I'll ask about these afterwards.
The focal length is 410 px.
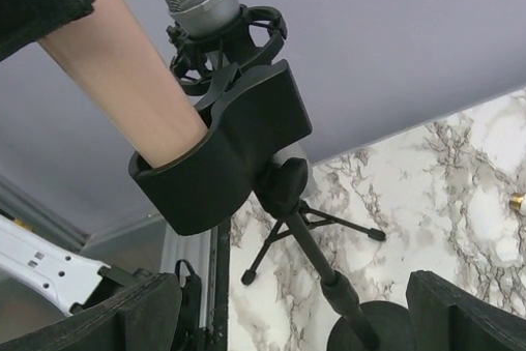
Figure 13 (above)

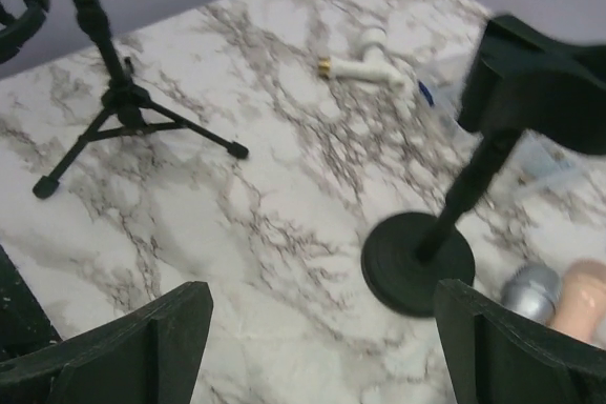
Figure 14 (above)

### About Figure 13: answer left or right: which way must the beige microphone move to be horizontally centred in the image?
right

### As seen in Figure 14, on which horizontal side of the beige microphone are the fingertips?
left

